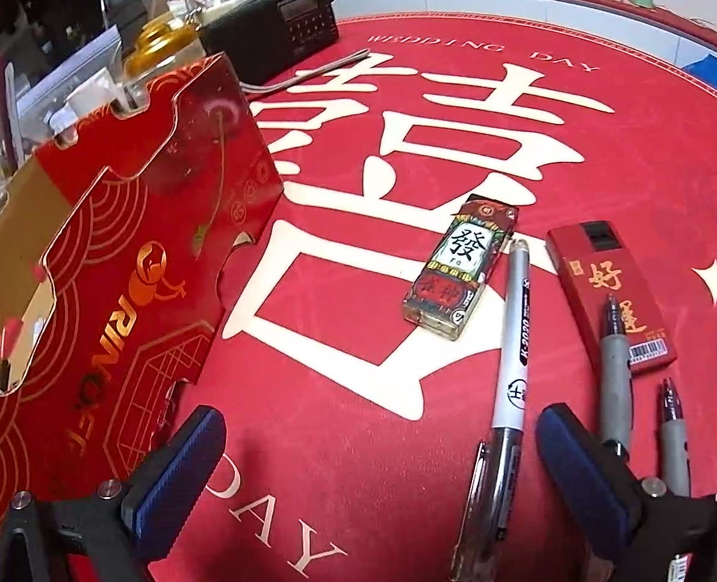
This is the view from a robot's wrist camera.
Query: As seen in the photo, which lies farther from the camera: the glossy red box at x=106, y=278 or the red table at x=660, y=182? Reply in plain English.
Result: The farther one is the red table.
Query: As seen in the photo, which lies farther from the camera: the spot at x=350, y=529 or the spot at x=625, y=85? Reply in plain English.
Result: The farther one is the spot at x=625, y=85.
Query: As seen in the photo, which lies farther from the camera: the spot at x=325, y=61 or the spot at x=580, y=56? Reply in plain English.
Result: The farther one is the spot at x=325, y=61.
Query: As seen in the photo, which lies farther from the camera: the spot at x=288, y=495 or the spot at x=413, y=240? Reply in plain English.
Result: The farther one is the spot at x=413, y=240.
Query: what depth is the spot at x=639, y=129 at
Measure in centimetres. Reply in plain English.
Result: The spot at x=639, y=129 sits about 17.8 cm away.
